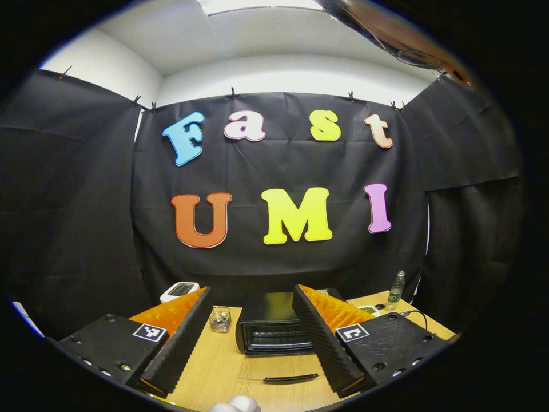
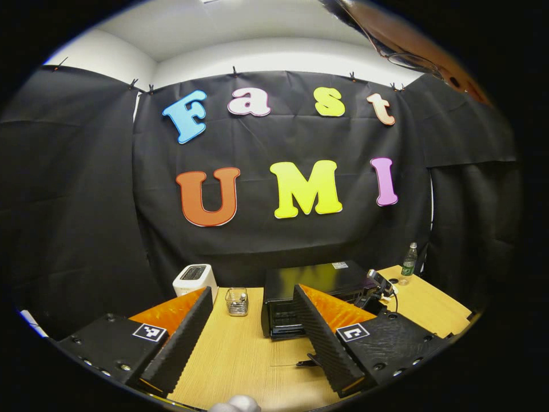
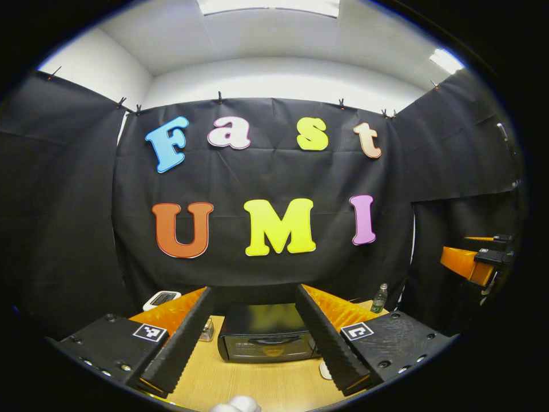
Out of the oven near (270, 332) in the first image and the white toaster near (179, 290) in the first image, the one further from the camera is the white toaster.
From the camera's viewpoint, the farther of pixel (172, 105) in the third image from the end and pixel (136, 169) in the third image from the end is pixel (172, 105) in the third image from the end.
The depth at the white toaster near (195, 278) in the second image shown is 52.7 cm.
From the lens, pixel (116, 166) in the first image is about 60.1 cm away.
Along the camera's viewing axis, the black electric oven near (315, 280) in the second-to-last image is 46.9 cm out.
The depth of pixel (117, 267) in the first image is 54.6 cm.
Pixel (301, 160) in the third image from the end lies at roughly 86.7 cm from the camera.
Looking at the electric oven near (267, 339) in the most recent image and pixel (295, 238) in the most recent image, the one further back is pixel (295, 238) in the most recent image.
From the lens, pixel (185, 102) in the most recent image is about 83.0 cm away.
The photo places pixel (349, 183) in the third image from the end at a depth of 86.2 cm.
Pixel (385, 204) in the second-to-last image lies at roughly 83.2 cm from the camera.
